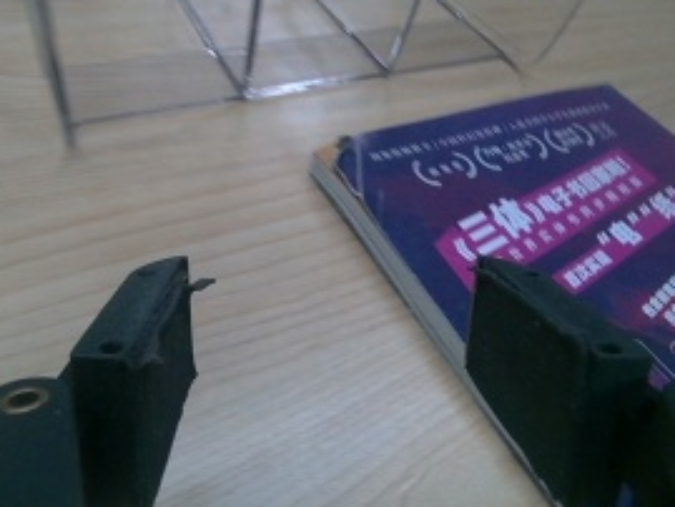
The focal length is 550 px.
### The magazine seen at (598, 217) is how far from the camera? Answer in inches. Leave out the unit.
9.3

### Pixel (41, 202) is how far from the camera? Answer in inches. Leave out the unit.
7.4

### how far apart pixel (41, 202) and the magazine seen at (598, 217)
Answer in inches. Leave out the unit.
8.6

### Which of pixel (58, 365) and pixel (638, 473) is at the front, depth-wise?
pixel (638, 473)

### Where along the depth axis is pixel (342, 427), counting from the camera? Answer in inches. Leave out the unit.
6.4

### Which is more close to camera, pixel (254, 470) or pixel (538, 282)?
pixel (538, 282)

